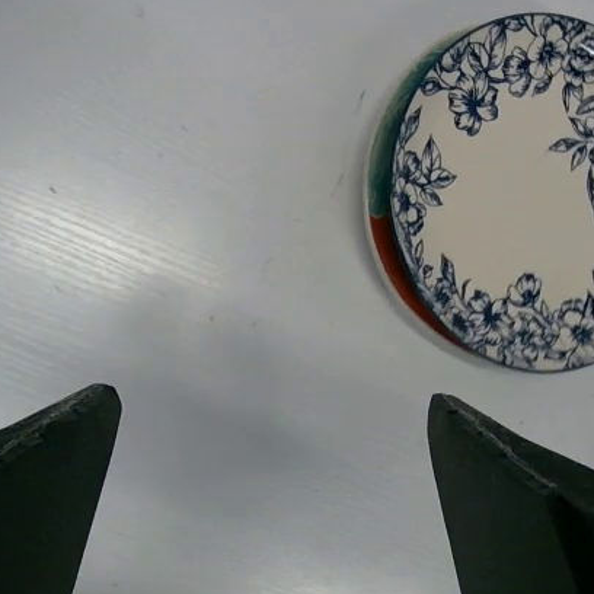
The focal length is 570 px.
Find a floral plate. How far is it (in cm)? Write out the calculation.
Location: (543, 179)
Endpoints: (541, 13), (541, 370)
Size in pixels = 370 - 13 = 357 px
Real size: about 21.4 cm
Depth = focal length * real size / size in pixels = 570 * 21.4 / 357 = 34.2 cm
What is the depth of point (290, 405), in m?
0.365
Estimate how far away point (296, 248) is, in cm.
35.8
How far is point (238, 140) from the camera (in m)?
0.345
